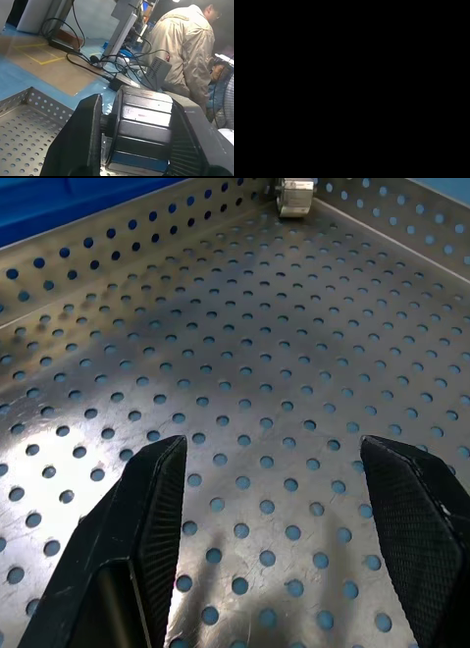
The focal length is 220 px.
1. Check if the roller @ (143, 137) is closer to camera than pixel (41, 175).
No.
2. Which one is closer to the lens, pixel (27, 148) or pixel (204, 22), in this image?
Pixel (27, 148).
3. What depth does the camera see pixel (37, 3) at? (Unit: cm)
87.6 cm.
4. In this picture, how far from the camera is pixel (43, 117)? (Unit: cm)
43.0 cm.
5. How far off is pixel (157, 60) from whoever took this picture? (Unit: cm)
116.6 cm.
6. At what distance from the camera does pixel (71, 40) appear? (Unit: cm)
104.7 cm.
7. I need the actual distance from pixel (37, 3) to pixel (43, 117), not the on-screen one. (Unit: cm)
63.6 cm.
